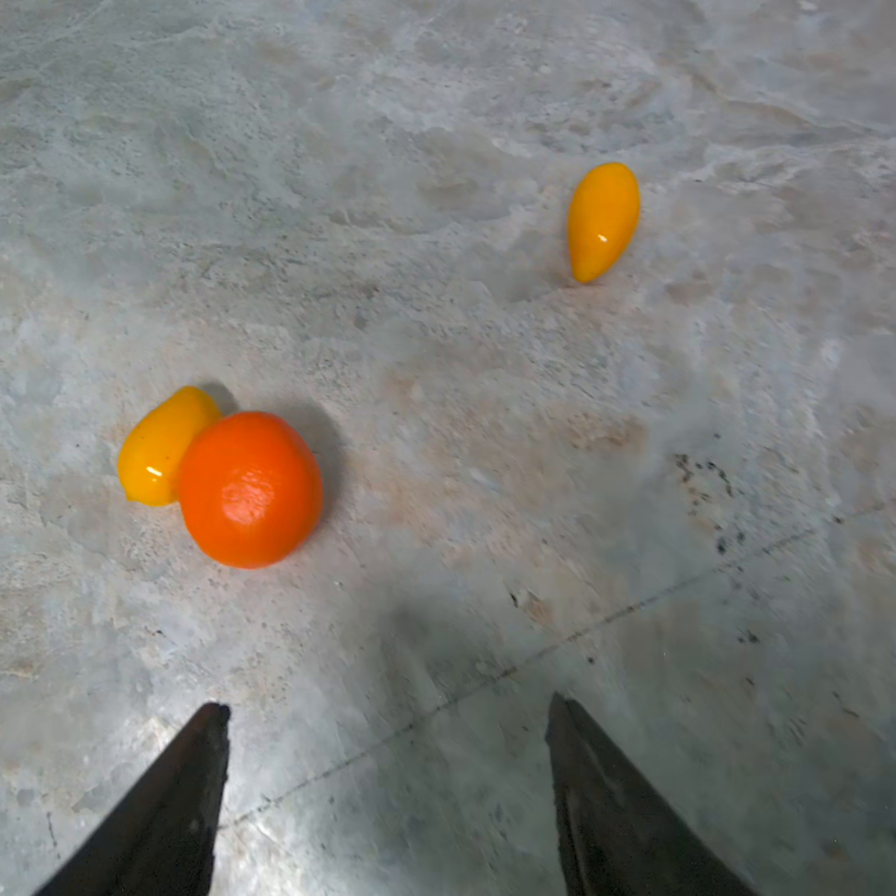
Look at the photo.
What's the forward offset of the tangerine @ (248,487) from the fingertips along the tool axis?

2.3 in

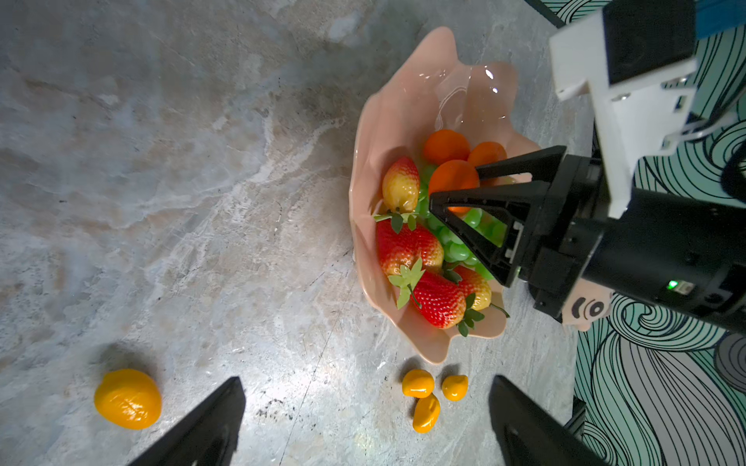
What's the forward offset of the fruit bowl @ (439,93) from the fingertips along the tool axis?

7.9 in

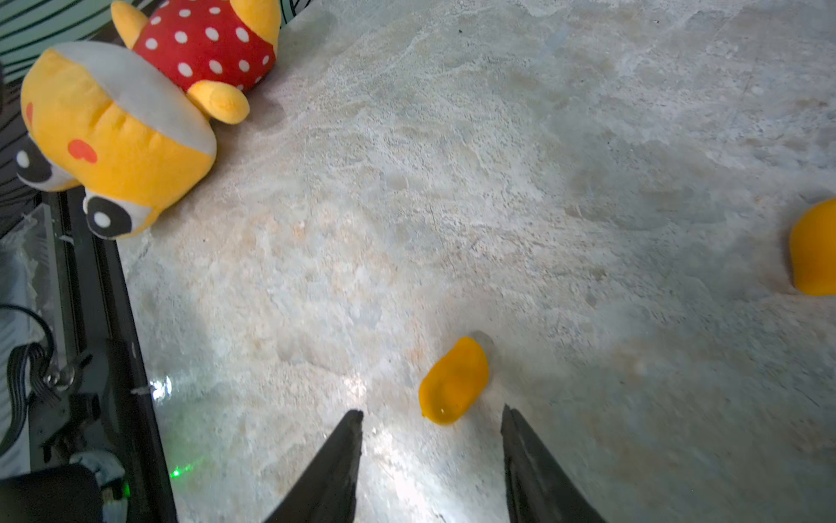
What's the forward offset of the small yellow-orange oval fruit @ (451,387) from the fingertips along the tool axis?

1.3 in

